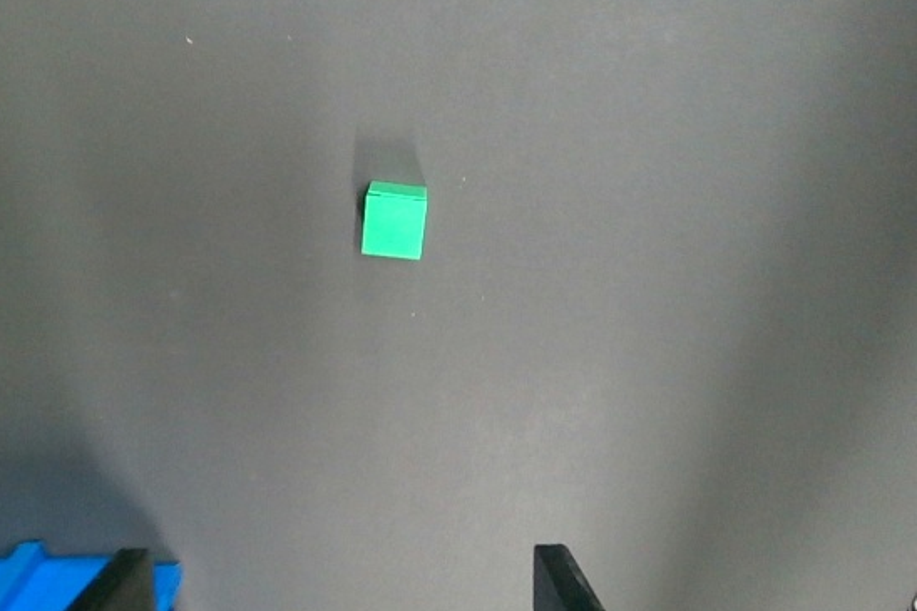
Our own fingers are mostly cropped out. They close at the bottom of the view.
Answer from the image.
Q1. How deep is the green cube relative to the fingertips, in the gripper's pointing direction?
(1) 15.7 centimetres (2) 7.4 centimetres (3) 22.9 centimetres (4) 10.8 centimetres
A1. 3

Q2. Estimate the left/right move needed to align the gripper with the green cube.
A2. 1.4 centimetres right.

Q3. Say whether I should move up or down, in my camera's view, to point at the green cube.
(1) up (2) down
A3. 1

